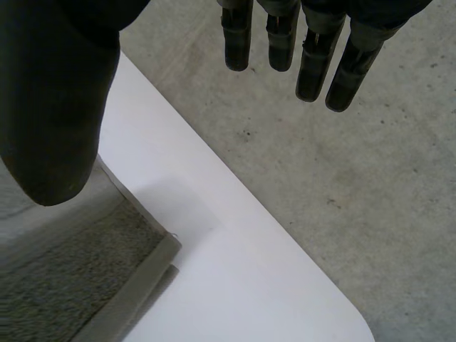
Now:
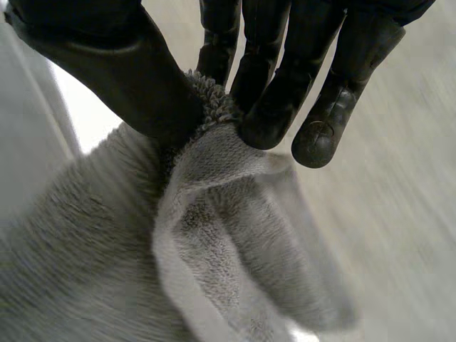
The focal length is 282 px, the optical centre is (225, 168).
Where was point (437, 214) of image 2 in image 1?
[418, 117]
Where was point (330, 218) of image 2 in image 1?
[312, 147]
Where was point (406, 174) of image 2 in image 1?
[382, 82]
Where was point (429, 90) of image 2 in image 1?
out of view
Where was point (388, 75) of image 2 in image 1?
out of view
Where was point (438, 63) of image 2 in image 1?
out of view
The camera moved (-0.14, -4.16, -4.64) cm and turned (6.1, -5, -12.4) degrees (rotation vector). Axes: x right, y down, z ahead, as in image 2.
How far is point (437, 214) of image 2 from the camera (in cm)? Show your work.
Same point in image 1: (418, 117)
Lens distortion: small
Corrected for the turn = (418, 117) rotated by (-6.1, 5, 12.4) degrees = (459, 193)
Parallax in x = 459 − 437 = 22 px
Pixels from centre = 459 − 225 = 234 px
Depth = (focal length × move right − pixels from centre × move ahead) ÷ parallax = (282 × (-0.14) − 234 × (-4.64)) ÷ 22 = (-39.48 − (-1085.76)) ÷ 22 = 1046.28 ÷ 22 = 47.6 cm
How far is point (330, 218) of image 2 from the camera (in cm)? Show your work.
Same point in image 1: (312, 147)
Lens distortion: small
Corrected for the turn = (312, 147) rotated by (-6.1, 5, 12.4) degrees = (339, 199)
Parallax in y = 199 − 218 = -19 px
Pixels from centre = 199 − 168 = 31 px
Depth = (focal length × move down − pixels from centre × move ahead) ÷ parallax = (282 × (-4.16) − 31 × (-4.64)) ÷ (-19) = (-1173.12 − (-143.84)) ÷ (-19) = -1029.28 ÷ (-19) = 54.2 cm
